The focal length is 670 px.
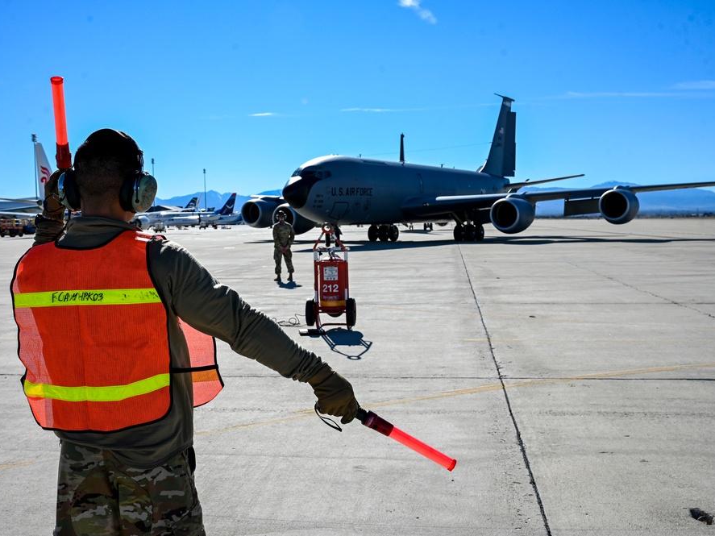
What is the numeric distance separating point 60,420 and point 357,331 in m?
6.83

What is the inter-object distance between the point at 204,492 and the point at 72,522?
177 cm

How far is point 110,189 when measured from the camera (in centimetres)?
243

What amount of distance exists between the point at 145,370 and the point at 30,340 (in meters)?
0.46

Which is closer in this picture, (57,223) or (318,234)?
(57,223)

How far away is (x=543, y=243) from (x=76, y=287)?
28.2 metres

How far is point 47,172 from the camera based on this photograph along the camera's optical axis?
46.9 m

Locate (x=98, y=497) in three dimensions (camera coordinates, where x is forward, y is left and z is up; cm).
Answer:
(226, 89, -79)

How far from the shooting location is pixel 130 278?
223cm

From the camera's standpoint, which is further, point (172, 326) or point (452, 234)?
point (452, 234)

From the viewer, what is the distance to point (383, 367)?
692 cm

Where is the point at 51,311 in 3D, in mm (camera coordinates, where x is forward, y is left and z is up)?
(2276, 1054, -150)

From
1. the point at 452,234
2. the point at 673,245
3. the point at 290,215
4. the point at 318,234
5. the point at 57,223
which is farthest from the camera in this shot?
the point at 318,234

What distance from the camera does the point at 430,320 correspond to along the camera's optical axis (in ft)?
31.9

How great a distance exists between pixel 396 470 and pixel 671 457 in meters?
1.81

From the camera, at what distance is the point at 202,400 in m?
2.61

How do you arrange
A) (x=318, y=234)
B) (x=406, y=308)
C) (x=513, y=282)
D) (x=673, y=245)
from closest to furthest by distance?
(x=406, y=308), (x=513, y=282), (x=673, y=245), (x=318, y=234)

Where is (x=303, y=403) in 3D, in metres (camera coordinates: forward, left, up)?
(5.73, 0.46, -1.17)

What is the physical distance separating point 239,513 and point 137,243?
6.66 ft

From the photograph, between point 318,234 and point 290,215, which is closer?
point 290,215

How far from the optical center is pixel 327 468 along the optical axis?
4.30 meters

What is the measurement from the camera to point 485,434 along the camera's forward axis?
4840 millimetres

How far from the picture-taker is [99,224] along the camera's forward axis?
2.34m
